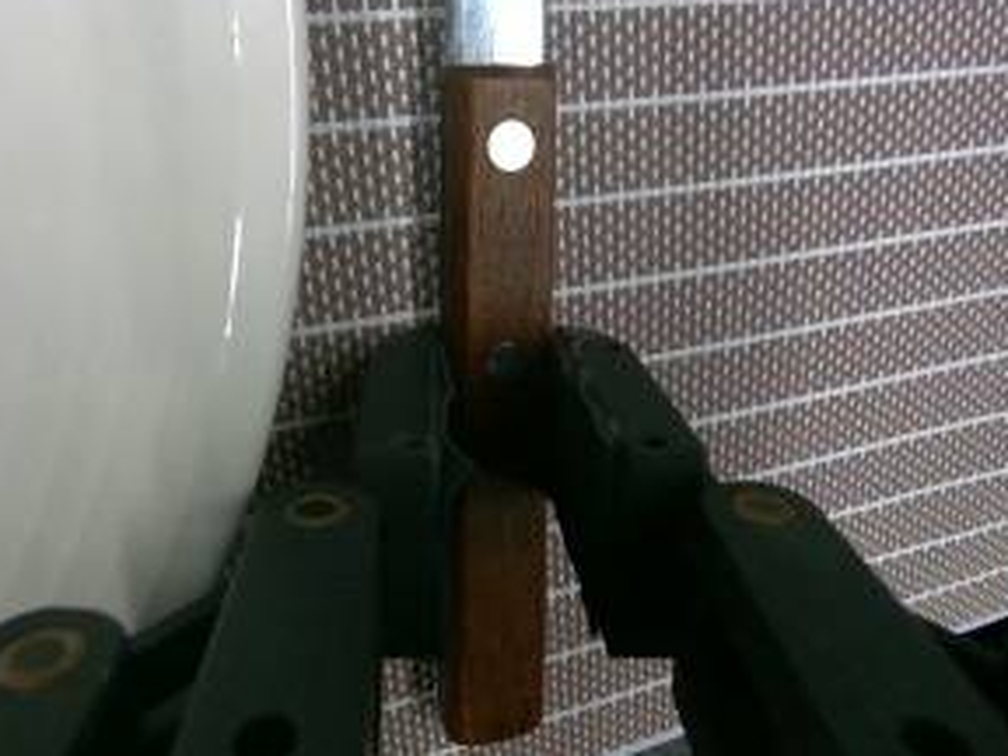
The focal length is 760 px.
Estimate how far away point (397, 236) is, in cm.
10.0
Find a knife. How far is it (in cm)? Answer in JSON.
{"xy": [498, 75], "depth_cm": 7.8}
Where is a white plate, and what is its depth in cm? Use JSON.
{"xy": [1, 103], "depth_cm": 6.2}
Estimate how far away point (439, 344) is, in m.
0.089
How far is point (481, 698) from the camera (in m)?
0.097
